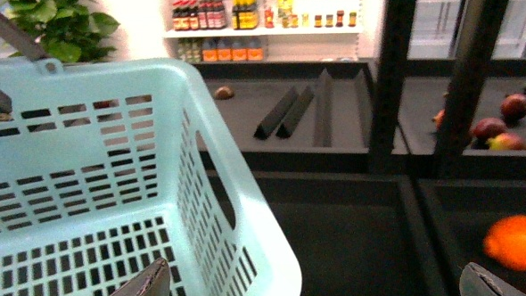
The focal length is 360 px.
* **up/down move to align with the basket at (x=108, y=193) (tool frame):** down by 14.8 cm
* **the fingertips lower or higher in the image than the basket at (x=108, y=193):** lower
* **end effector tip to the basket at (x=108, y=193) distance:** 40.5 cm
